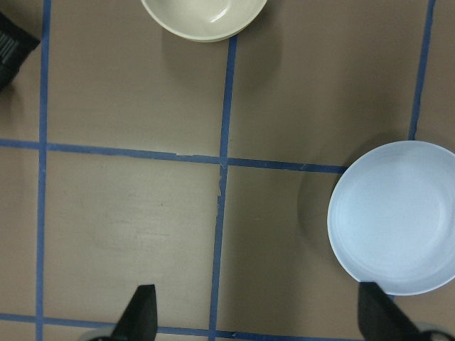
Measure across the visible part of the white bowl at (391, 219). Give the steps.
Real size ≈ 19.4 cm
Edges: (391, 143), (391, 293)
Apparent size = 293 - 143 = 150 px
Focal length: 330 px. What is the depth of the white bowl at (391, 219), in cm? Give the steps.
Distance from the camera = focal length · real size / apparent size = 330 · 19.4 / 150 = 42.7 cm
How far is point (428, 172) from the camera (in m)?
0.43
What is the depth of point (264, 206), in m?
0.44
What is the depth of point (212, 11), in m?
0.41
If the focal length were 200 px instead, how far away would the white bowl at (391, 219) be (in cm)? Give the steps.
Distance from the camera = focal length · real size / apparent size = 200 · 19.4 / 150 = 25.9 cm
